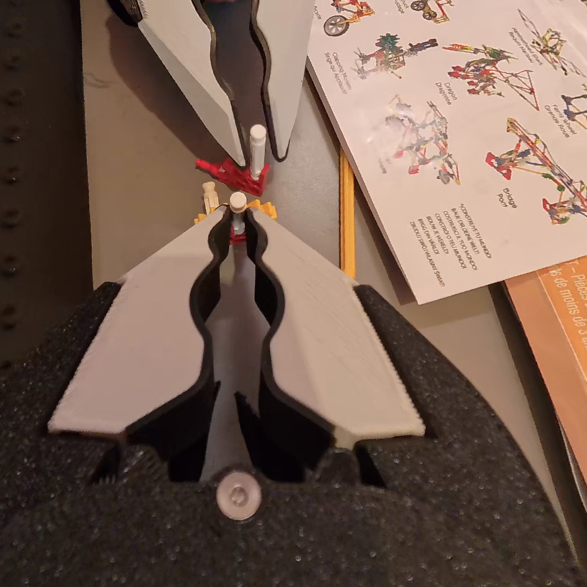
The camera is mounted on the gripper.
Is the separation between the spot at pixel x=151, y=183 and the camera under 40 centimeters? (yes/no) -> Yes.
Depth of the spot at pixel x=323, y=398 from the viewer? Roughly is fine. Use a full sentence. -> Along the camera's viewing axis, the spot at pixel x=323, y=398 is 7 centimeters out.
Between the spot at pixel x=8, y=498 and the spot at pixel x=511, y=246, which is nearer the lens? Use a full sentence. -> Of the two, the spot at pixel x=511, y=246 and the spot at pixel x=8, y=498, the one nearest the camera is the spot at pixel x=8, y=498.
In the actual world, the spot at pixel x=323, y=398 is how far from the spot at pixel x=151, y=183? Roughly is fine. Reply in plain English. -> Straight-line distance, the spot at pixel x=323, y=398 to the spot at pixel x=151, y=183: 15 centimeters.
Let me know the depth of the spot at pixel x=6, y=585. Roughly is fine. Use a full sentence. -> Along the camera's viewing axis, the spot at pixel x=6, y=585 is 4 centimeters out.
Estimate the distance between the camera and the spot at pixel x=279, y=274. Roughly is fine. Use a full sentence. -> Seen from the camera, the spot at pixel x=279, y=274 lies at a depth of 10 centimeters.
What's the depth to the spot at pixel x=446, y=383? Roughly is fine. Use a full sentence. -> Measured from the camera, the spot at pixel x=446, y=383 is 8 centimeters away.
